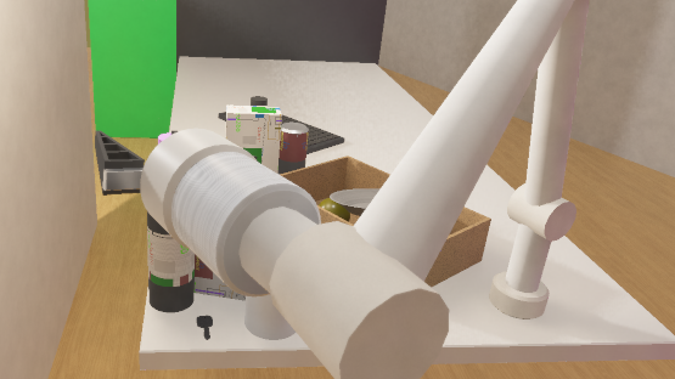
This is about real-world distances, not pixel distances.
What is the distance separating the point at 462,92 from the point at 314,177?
70.4 centimetres

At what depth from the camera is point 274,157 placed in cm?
104.0

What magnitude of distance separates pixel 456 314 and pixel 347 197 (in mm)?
270

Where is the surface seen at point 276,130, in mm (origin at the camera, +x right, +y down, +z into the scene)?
(-102, -99, 1020)

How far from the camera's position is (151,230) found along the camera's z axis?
733 mm

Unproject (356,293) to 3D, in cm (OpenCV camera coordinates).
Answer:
(0.8, 4.2, 24.8)

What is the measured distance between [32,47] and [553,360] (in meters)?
1.219

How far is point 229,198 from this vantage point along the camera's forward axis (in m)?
0.317

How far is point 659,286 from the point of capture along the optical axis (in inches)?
92.63

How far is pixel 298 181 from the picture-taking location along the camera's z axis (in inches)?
41.96

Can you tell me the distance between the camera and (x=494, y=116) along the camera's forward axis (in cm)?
38.8

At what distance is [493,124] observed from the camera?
0.383 m

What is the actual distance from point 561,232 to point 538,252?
0.125ft

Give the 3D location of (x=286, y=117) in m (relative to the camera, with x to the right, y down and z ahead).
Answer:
(-0.126, -0.179, 1.506)

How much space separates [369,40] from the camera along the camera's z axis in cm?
218.0

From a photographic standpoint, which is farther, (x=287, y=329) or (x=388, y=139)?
(x=388, y=139)

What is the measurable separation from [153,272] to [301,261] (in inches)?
20.97

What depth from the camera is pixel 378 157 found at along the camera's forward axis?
53.75 inches

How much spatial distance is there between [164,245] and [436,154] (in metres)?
0.482
